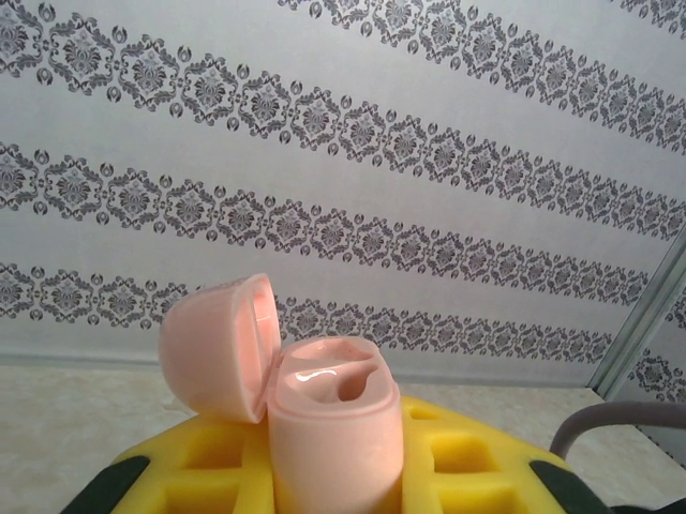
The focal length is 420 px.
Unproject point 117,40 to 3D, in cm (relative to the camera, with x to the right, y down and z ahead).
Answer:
(-21.3, -21.5, 40.6)

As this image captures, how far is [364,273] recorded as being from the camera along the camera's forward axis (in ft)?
1.949

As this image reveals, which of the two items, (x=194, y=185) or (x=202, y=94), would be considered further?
(x=194, y=185)

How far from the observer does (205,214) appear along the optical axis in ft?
1.636

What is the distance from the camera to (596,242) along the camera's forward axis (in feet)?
2.270

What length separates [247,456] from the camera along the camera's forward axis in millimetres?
64

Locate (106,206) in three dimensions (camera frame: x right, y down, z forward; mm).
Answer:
(-254, -60, 465)

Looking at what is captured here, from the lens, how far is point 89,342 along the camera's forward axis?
1.710 feet

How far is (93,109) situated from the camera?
0.424 m

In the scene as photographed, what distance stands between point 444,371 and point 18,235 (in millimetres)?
628

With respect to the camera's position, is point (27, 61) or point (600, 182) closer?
point (27, 61)

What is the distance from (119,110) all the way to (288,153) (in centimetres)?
18.2

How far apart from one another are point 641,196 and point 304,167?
558 mm

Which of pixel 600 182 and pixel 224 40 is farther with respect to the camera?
pixel 600 182

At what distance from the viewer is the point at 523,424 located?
0.633 meters

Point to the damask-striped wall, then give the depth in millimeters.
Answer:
[429,161], 550 millimeters

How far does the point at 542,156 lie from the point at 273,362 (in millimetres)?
620

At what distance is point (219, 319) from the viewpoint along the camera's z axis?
0.061 metres
